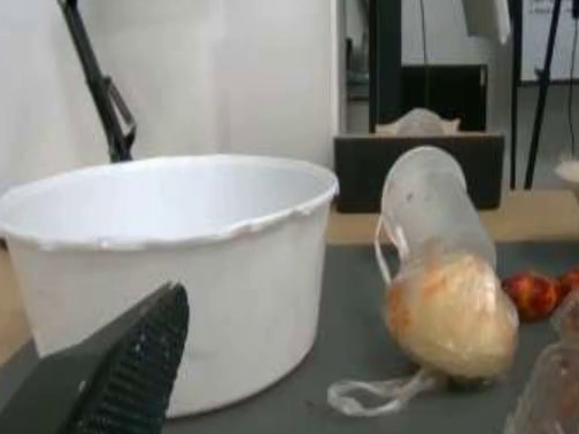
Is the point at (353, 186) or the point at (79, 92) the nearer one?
Pretty sure it's the point at (353, 186).
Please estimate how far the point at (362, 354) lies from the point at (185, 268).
Best guess: 5.6 inches.
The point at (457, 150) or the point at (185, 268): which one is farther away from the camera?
The point at (457, 150) is further away.
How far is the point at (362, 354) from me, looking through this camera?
It's about 15.1 inches away.
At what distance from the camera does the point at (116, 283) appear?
That's 11.8 inches.
